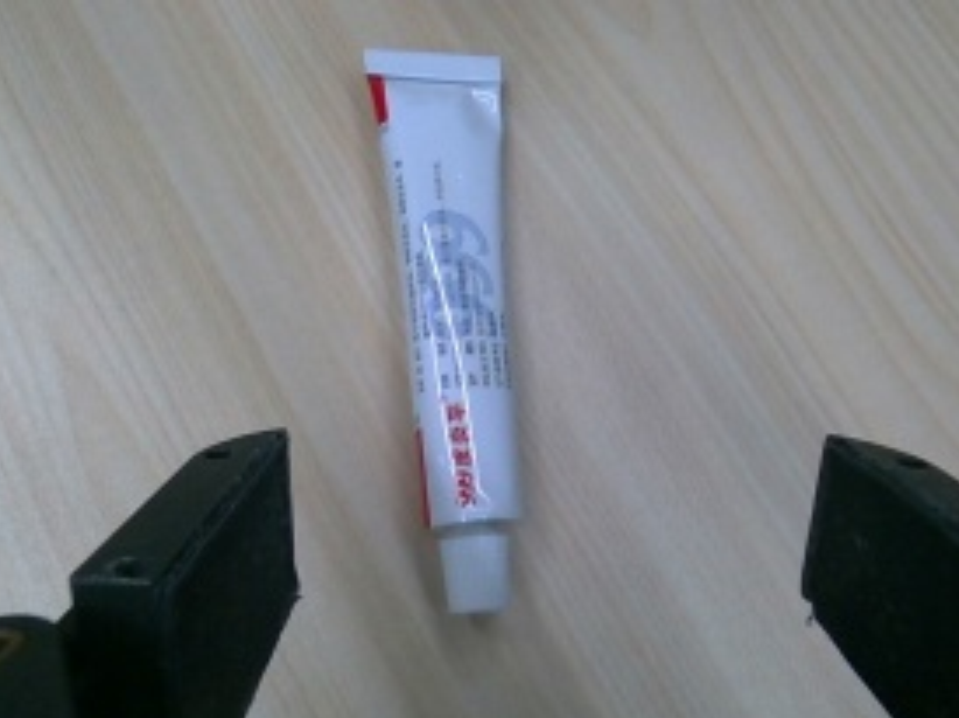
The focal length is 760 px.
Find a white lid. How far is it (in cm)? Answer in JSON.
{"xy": [474, 551], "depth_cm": 15.9}
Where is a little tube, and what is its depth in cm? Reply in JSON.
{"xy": [435, 89], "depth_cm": 18.6}
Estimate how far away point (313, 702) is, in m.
0.165
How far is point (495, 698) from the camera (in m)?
0.170
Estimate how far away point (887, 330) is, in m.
0.201
